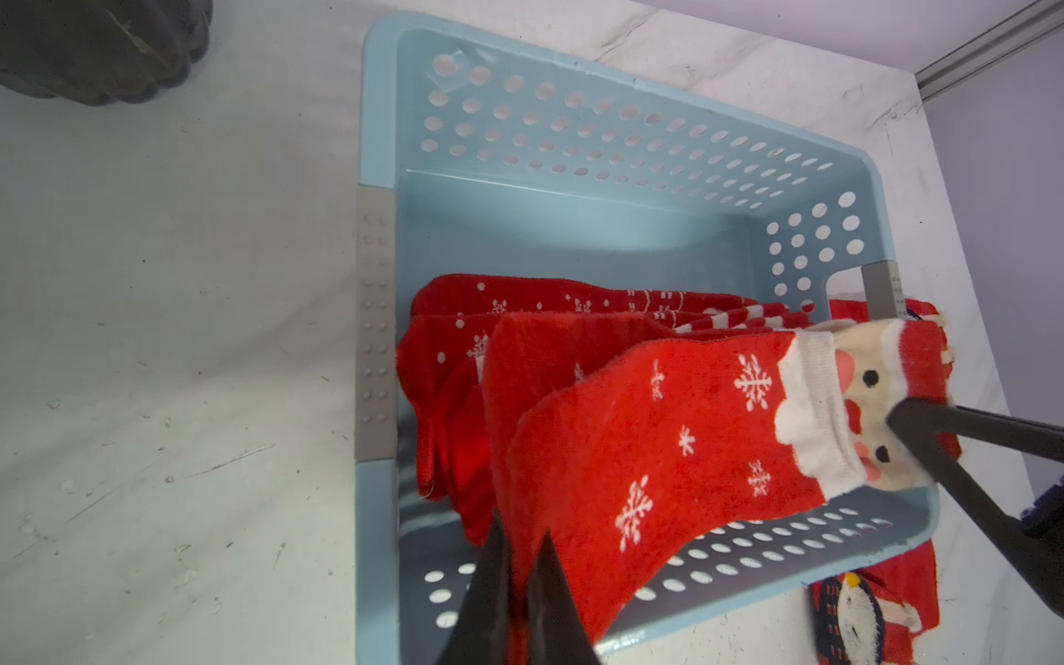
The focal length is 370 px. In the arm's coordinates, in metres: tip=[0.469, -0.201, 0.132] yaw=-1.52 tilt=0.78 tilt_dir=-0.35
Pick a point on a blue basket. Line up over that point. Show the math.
Blue basket: pixel (541, 164)
Where the gripper would land: (464, 491)
Offset right in the picture ≈ 0.039 m
Offset up in the picture ≈ 0.162 m
Picture right, in the arm's axes = (cos(yaw), sin(yaw)) = (cos(-1.52), sin(-1.52)) = (0.051, -0.999)
Picture up, in the arm's axes = (-sin(yaw), cos(yaw)) = (0.999, 0.051)
Move = offset right × picture right + offset up × picture up = 0.039 × (0.051, -0.999) + 0.162 × (0.999, 0.051) = (0.164, -0.031) m
Goal = tip + move = (0.469, -0.201) + (0.164, -0.031) = (0.633, -0.232) m
Length of the move = √(0.164² + (-0.031)²) = 0.167 m
Lined up before moving (within 0.02 m)? 0.167 ≥ 0.02, so no
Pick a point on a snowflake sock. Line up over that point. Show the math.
Snowflake sock: pixel (704, 435)
Where the gripper would land: (464, 491)
Offset right in the picture ≈ 0.094 m
Offset up in the picture ≈ 0.022 m
Picture right, in the arm's axes = (cos(yaw), sin(yaw)) = (cos(-1.52), sin(-1.52)) = (0.051, -0.999)
Picture up, in the arm's axes = (-sin(yaw), cos(yaw)) = (0.999, 0.051)
Move = offset right × picture right + offset up × picture up = 0.094 × (0.051, -0.999) + 0.022 × (0.999, 0.051) = (0.027, -0.093) m
Goal = tip + move = (0.469, -0.201) + (0.027, -0.093) = (0.496, -0.294) m
Length of the move = √(0.027² + (-0.093)²) = 0.097 m
Lined up before moving (within 0.02 m)? 0.097 ≥ 0.02, so no
